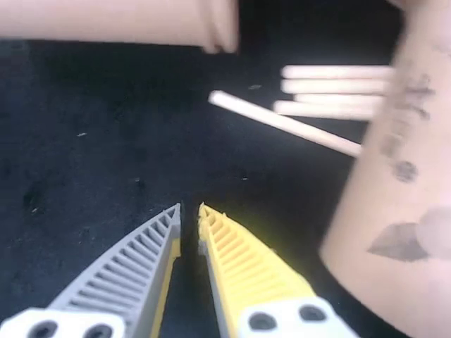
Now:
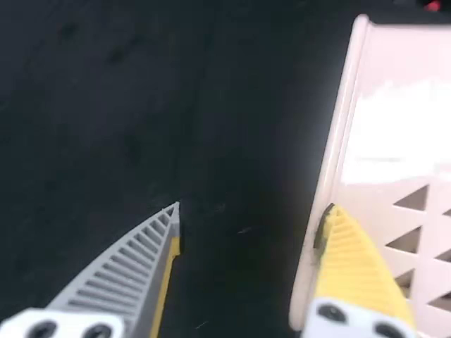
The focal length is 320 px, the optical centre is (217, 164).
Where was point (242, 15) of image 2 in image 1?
out of view
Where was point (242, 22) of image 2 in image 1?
out of view
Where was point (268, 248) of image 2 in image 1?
out of view
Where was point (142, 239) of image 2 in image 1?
on the gripper
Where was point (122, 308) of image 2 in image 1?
on the gripper
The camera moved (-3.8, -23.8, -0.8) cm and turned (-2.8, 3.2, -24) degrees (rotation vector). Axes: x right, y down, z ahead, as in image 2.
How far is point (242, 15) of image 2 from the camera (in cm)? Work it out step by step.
In image 1: out of view, so can't triangulate
Depth by eye ≈ 17.2 cm
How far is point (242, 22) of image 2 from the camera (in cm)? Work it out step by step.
In image 1: out of view, so can't triangulate
Depth by eye ≈ 17.1 cm
